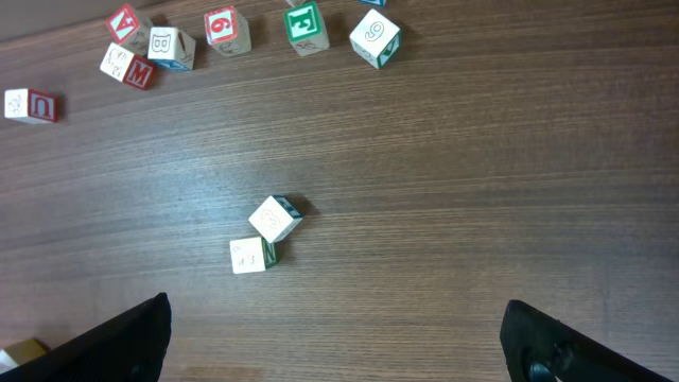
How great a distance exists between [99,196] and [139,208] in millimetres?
52

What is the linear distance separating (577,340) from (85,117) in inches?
17.95

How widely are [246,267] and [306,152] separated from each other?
116 millimetres

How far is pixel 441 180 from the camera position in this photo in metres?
0.297

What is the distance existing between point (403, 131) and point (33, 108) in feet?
1.251

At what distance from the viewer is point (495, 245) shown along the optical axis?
0.941 feet

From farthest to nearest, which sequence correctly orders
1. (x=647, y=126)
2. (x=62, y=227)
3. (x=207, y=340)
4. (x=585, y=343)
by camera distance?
(x=62, y=227), (x=207, y=340), (x=647, y=126), (x=585, y=343)

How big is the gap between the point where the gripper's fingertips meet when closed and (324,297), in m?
0.229

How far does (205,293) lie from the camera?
1.109ft

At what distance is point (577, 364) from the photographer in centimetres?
6.6

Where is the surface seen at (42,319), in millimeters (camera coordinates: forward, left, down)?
(376, 324, 143)

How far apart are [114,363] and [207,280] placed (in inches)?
11.13

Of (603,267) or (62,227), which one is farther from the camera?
(62,227)

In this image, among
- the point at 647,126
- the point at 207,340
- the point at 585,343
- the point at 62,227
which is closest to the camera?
the point at 585,343

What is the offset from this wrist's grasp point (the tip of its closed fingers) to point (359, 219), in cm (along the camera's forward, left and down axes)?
(21.5, -2.1, -0.9)

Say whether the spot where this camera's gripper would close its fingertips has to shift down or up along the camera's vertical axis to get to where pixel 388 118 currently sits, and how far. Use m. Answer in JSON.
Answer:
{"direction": "up", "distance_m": 0.099}

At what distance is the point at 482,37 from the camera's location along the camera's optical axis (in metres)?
0.293

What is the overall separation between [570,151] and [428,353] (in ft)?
0.676

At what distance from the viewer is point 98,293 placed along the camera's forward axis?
36.3 cm

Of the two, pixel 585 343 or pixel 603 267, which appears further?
pixel 603 267

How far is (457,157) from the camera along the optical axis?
295 mm

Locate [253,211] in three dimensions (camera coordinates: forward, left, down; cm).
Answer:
(33.1, 8.0, 2.1)

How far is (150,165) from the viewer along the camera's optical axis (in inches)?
13.95

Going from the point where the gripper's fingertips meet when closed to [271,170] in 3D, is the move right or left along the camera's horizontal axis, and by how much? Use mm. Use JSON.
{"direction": "left", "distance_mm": 62}

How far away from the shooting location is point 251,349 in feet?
1.073

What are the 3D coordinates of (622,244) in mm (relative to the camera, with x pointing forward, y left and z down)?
(268, -225, 43)

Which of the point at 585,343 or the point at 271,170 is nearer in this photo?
the point at 585,343
